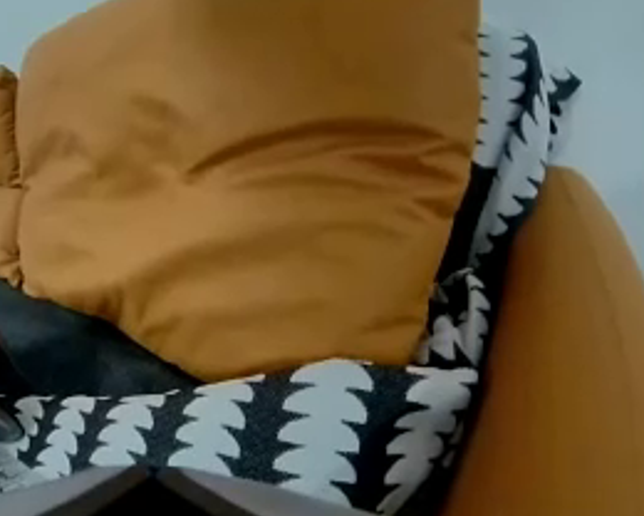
- Is the spot at pixel [78, 132] nearer to the camera than the spot at pixel [26, 226], or the other way round?
- the spot at pixel [78, 132]
- How far does the camera sit from the spot at pixel [3, 418]?
- about 21.0 cm
- Give the 3D distance separating the spot at pixel [184, 447] and the spot at pixel [253, 63].
- about 25.0 cm
- I need to know which is nearer the camera, the spot at pixel [184, 447] or the spot at pixel [229, 296].
- the spot at pixel [184, 447]
